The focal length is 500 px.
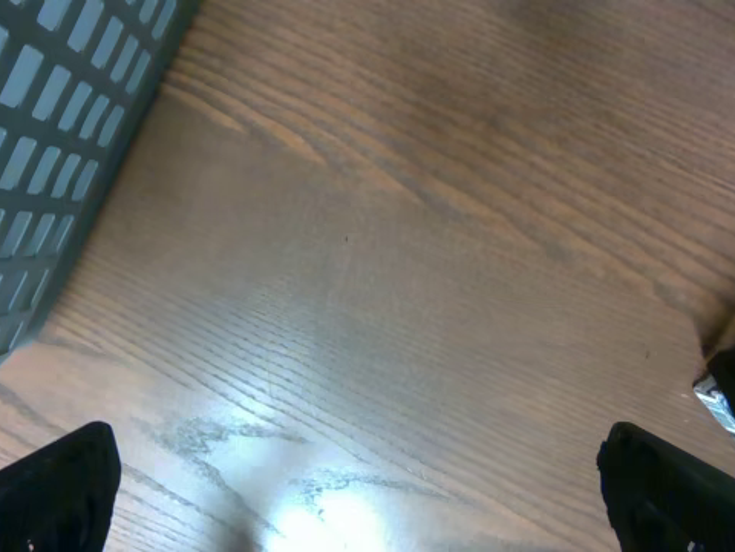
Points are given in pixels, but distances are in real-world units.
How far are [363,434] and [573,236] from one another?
7.93 inches

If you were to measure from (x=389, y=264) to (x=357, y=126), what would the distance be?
0.099 m

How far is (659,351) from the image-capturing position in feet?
1.147

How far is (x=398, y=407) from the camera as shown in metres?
0.350

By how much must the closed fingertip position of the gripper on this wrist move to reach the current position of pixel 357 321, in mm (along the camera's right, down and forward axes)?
(-4, -2, 254)

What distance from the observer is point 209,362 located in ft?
1.148

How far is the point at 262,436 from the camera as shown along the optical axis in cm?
35.1

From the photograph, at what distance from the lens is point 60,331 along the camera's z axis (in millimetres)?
349

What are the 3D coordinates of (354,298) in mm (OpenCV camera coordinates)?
(-9, 16, 349)

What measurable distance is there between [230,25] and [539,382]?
331 mm

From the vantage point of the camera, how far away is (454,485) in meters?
0.351

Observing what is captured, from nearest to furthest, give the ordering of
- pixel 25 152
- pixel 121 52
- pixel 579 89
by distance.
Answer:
pixel 25 152 → pixel 121 52 → pixel 579 89

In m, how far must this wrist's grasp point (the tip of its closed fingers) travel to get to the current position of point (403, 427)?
0.267

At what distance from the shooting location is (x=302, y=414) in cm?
35.1

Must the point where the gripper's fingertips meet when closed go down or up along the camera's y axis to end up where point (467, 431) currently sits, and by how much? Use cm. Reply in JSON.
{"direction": "down", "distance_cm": 7.5}

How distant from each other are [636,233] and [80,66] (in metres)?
0.352

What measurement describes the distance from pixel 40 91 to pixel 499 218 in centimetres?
27.5

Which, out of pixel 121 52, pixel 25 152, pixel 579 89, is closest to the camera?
pixel 25 152

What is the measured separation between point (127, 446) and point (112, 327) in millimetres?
87

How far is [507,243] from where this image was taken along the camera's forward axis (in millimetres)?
348

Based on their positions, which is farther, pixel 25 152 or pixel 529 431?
pixel 529 431

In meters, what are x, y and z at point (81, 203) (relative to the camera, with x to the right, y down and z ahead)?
(-0.180, -0.046, 0.307)

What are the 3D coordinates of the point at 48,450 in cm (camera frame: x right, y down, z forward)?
(-5.3, 2.9, 8.0)

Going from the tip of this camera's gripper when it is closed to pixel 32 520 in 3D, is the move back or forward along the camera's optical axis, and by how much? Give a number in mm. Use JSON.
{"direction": "back", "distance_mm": 21}

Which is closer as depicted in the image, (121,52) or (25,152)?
(25,152)

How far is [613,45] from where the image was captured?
0.346 metres

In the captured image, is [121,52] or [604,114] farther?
[604,114]
